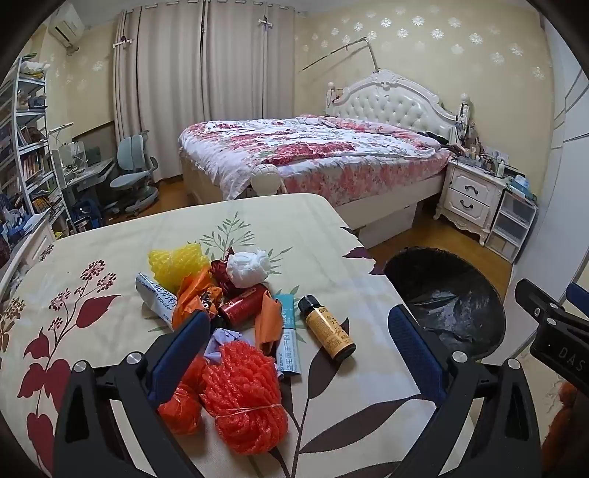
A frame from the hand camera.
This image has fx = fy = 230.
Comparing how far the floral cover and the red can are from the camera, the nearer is the red can.
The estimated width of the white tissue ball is 4.6 centimetres.
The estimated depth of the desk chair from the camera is 192.1 centimetres.
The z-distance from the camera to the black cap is 21.3 centimetres.
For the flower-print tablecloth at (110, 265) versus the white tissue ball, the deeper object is the flower-print tablecloth.
